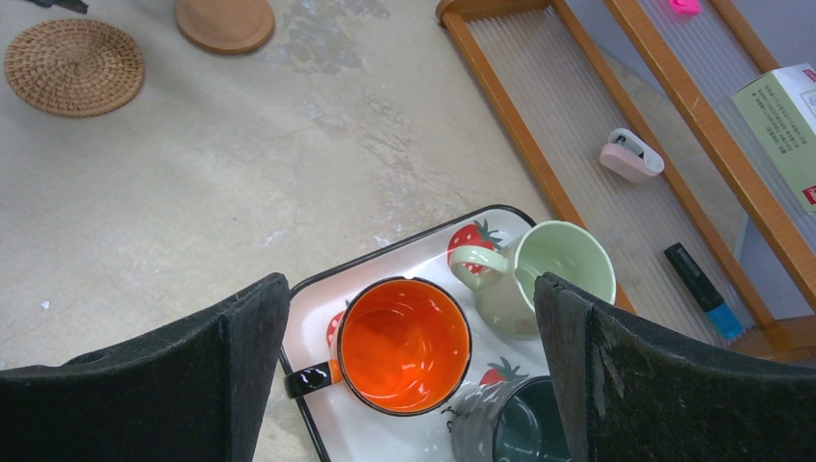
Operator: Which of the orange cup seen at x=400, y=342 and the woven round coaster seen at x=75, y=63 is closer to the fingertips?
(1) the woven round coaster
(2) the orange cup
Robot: (2)
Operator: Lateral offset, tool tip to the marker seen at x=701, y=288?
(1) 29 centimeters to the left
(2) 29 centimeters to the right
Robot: (2)
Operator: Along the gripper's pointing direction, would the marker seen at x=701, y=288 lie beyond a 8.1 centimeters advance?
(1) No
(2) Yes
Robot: (2)
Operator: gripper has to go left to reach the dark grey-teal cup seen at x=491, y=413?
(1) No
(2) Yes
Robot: (1)
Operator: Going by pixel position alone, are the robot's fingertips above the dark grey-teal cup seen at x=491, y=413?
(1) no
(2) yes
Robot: (2)
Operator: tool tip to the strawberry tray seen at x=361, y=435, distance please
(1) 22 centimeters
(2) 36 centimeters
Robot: (1)
